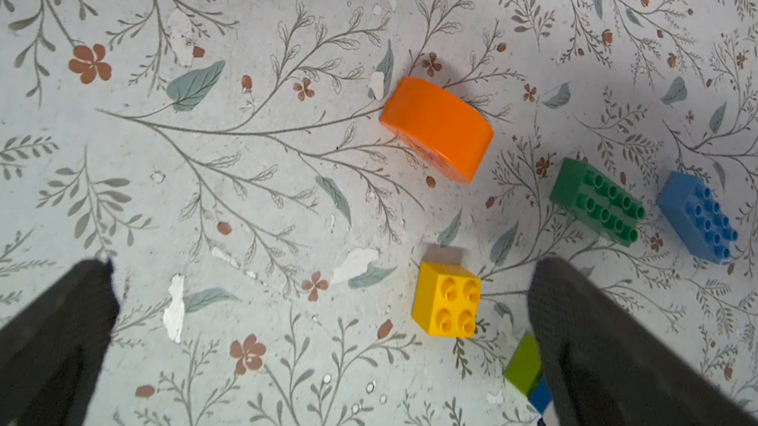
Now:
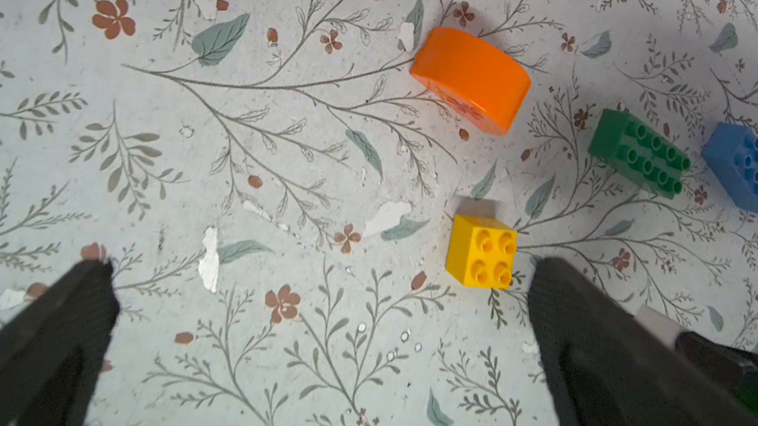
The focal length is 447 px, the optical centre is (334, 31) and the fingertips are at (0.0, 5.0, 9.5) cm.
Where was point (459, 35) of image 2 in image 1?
[426, 85]
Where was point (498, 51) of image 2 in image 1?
[462, 101]
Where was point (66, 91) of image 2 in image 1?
[38, 135]
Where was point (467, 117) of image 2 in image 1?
[434, 164]
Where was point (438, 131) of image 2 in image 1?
[406, 179]
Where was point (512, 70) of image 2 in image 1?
[476, 119]
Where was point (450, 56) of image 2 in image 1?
[417, 105]
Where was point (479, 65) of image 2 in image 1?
[445, 114]
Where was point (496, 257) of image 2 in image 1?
[461, 305]
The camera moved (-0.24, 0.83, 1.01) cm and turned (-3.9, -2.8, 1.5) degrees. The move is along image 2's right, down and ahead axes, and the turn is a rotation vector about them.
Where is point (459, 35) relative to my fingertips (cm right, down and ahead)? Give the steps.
In image 1: (426, 85)
Lens distortion: small, but non-square pixels can throw off triangulation
Depth by eye ≈ 24.5 cm
Right of the camera = (x − centre x) × depth / focal length = (459 − 334) × 24.5 / 447 = 6.9 cm
Down from the camera = (y − centre y) × depth / focal length = (35 − 31) × 24.5 / 447 = 0.2 cm
Offset = (right, down, depth) − fingertips = (6.9, 0.2, 24.5) − (0.0, 5.0, 9.5) = (6.9, -4.8, 15.0) cm
Would the fingertips close on that exact spot? no
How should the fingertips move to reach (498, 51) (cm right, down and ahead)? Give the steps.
In image 1: (462, 101)
Lens distortion: small, but non-square pixels can throw off triangulation
Depth by eye ≈ 23.5 cm
Right of the camera = (x − centre x) × depth / focal length = (498 − 334) × 23.5 / 447 = 8.6 cm
Down from the camera = (y − centre y) × depth / focal length = (51 − 31) × 23.5 / 447 = 1.1 cm
Offset = (right, down, depth) − fingertips = (8.6, 1.1, 23.5) − (0.0, 5.0, 9.5) = (8.6, -3.9, 14.0) cm
Would the fingertips close on that exact spot? no
